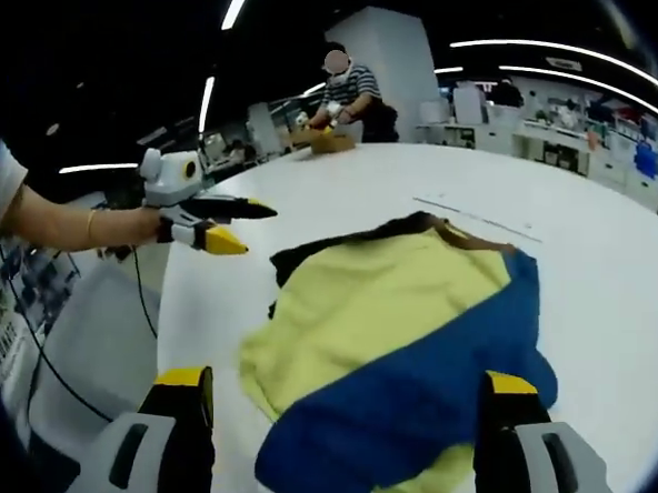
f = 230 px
How far is the point at (507, 271) from me, looking through this camera? Use centimetres. Format: JSON
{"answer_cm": 22.8}
What distance separates the point at (309, 247) from the camera? Use centimetres. Format: JSON
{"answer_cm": 30.0}
Can you tell me which is farther away, the point at (275, 121) or the point at (385, 80)? Format: JSON
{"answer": "point at (275, 121)"}
Range to the point at (329, 183)? Use centimetres. Format: JSON
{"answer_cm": 73.3}
If I'm looking through this camera, how far away is the point at (229, 398)? Use centimetres. Format: JSON
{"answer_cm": 18.7}
At what distance from the camera does the point at (199, 123) appear? Use centimetres. Format: JSON
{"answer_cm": 436.4}
